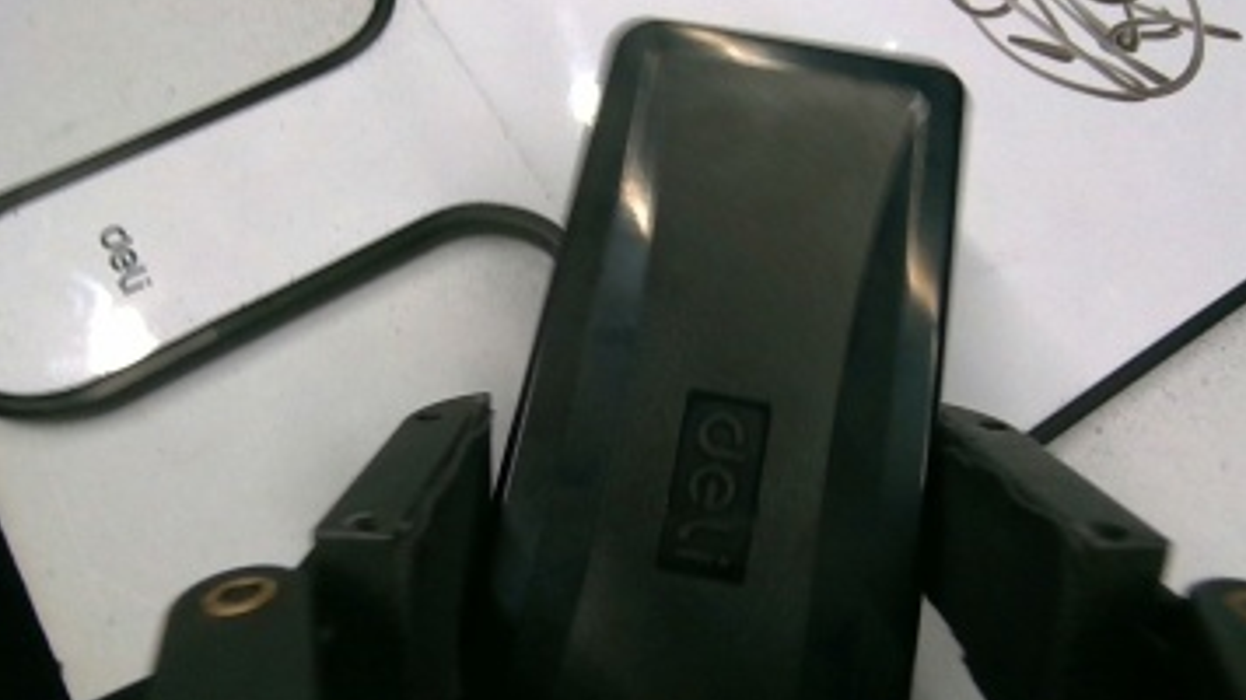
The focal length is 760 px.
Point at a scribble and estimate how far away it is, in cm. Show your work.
Location: (1100, 36)
Endpoints: (988, 36), (1240, 36)
Span in pixels = 1240 - 988 = 252 px
Real span ~ 5.2 cm
Distance from the camera = focal length * real span / span in pixels = 760 * 5.2 / 252 = 15.7 cm
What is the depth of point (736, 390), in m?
0.079
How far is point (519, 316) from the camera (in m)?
0.124
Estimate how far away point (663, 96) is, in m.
0.090
